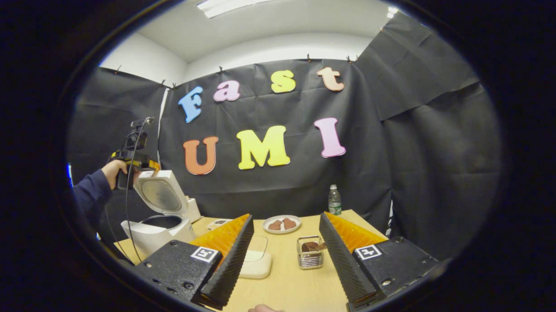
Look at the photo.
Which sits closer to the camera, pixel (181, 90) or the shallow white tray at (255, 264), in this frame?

shallow white tray at (255, 264)

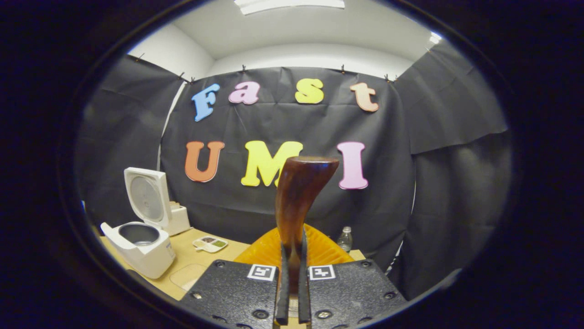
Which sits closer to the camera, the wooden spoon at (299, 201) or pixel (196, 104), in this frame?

wooden spoon at (299, 201)

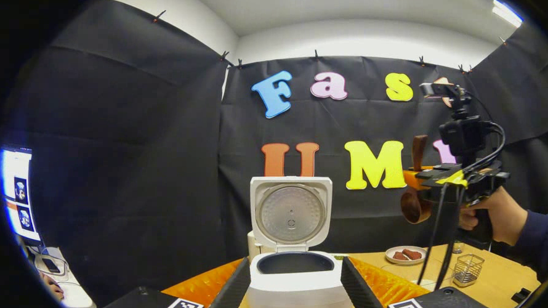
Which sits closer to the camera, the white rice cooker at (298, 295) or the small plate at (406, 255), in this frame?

white rice cooker

